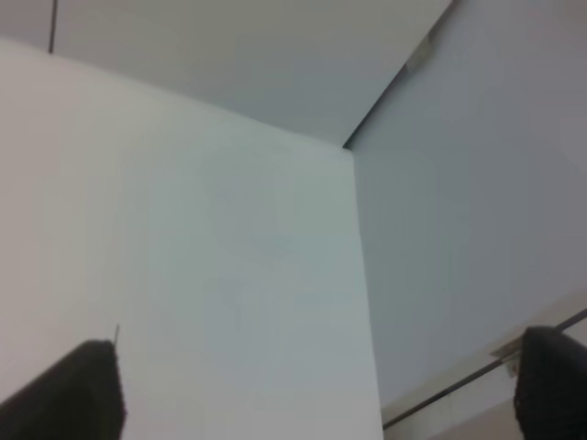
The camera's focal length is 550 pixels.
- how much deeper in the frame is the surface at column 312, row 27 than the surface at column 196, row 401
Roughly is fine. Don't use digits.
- Five inches
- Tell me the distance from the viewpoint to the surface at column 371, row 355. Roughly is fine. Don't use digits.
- Twenty-five inches
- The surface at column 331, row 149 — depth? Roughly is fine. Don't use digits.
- Thirty-three inches
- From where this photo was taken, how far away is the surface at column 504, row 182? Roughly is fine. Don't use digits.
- Twenty inches
